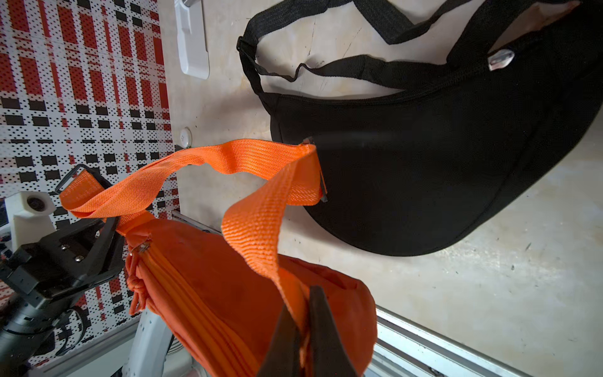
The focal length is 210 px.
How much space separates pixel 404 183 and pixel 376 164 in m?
0.036

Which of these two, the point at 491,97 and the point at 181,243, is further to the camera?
the point at 181,243

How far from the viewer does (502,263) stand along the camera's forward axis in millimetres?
190

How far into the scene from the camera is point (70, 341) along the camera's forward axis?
0.521m

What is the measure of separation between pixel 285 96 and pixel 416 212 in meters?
0.215

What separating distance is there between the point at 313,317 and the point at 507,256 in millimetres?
211

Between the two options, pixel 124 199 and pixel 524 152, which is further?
pixel 124 199

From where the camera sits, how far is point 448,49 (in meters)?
0.192

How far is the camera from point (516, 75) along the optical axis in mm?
142

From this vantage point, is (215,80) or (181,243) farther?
(215,80)

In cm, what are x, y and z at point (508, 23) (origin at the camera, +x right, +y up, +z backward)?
(13.6, 10.0, -14.0)

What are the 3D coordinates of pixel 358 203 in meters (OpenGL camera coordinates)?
(0.068, -0.020, -0.261)

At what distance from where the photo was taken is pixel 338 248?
0.300 m

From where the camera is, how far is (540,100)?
13.8cm

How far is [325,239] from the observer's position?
312 mm

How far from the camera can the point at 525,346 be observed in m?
0.189

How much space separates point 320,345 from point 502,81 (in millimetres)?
195
